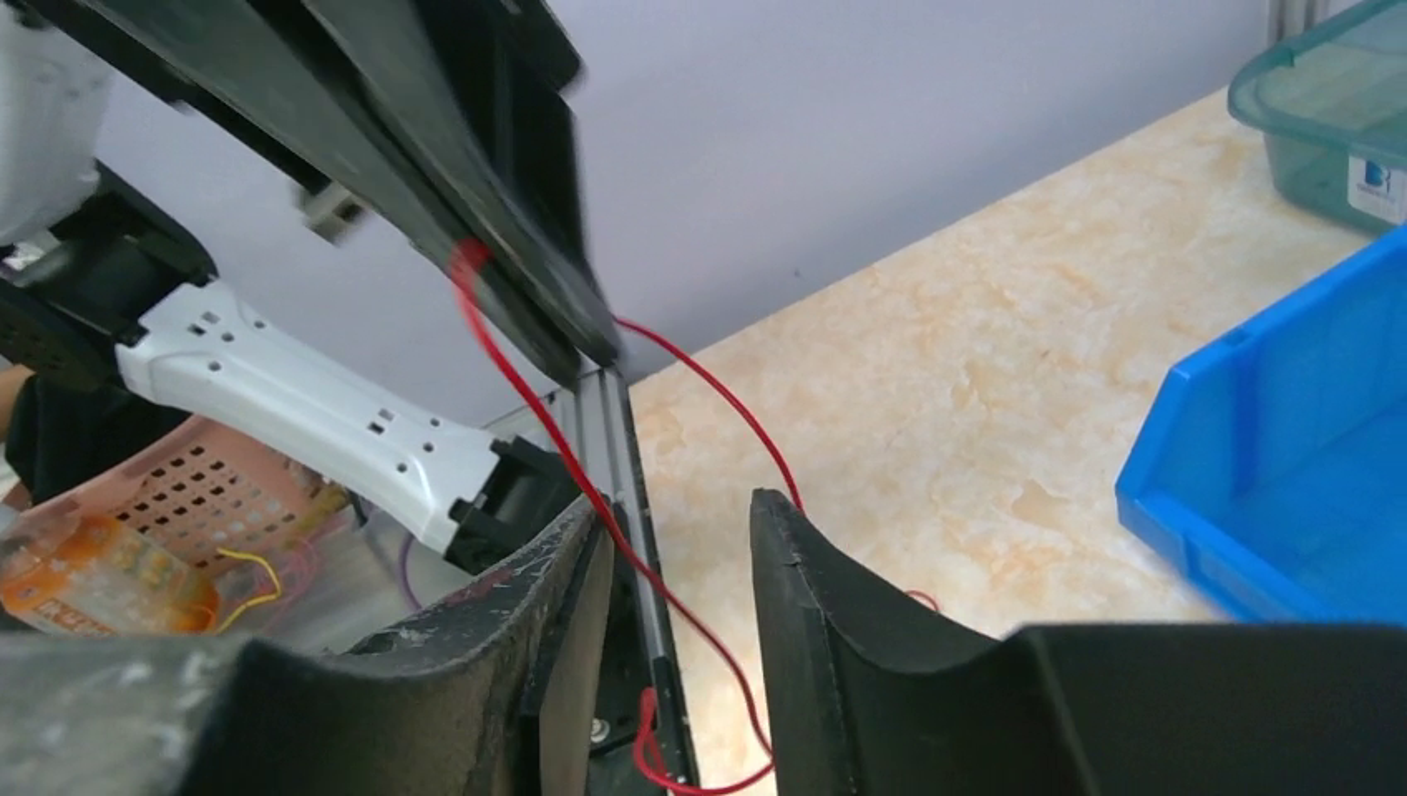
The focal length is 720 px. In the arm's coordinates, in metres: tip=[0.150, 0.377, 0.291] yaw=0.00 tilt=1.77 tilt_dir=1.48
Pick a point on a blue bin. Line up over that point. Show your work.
Blue bin: pixel (1263, 480)
Spot straight below the gripper: (684, 501)
Error right in the image ≈ 0.217 m
Error up in the image ≈ 0.164 m
Image right, in the arm's axes = (cos(yaw), sin(yaw)) = (cos(0.00), sin(0.00)) = (1.000, 0.000)
Image up, in the arm's axes = (-sin(yaw), cos(yaw)) = (0.000, 1.000)
Move = error right × image right + error up × image up = 0.217 × (1.000, 0.000) + 0.164 × (0.000, 1.000) = (0.217, 0.164) m
Target = tip + move = (0.150, 0.377) + (0.217, 0.164) = (0.367, 0.541) m
Distance to move = √(0.217² + 0.164²) = 0.272 m
Already lined up (within 0.02 m)? 0.272 ≥ 0.02, so no
